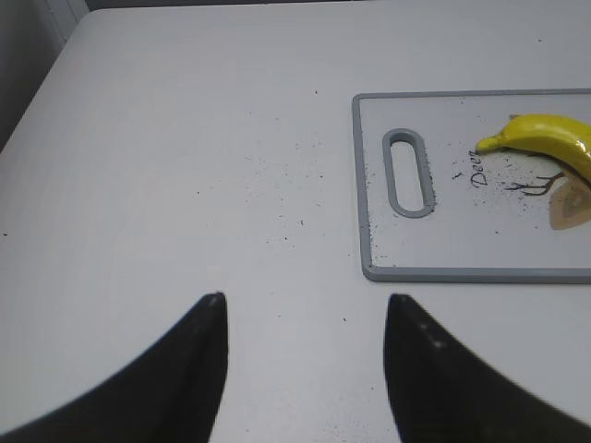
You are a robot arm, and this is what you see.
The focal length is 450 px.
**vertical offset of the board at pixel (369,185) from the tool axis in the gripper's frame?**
down: 5.6 cm

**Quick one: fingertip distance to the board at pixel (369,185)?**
31.5 cm

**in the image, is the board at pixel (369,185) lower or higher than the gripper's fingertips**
higher

